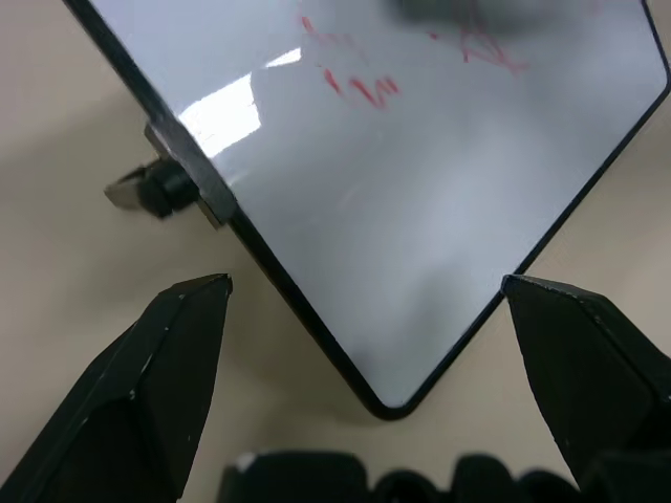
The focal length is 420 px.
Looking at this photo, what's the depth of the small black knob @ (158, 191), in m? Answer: About 0.080 meters.
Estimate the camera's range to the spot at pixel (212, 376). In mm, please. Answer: About 90 millimeters.
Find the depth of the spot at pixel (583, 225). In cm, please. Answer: About 17.7 centimeters.
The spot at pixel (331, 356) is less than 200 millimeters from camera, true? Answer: Yes.
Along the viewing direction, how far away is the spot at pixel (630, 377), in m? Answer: About 0.063 meters.
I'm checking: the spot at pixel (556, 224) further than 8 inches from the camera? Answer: No.
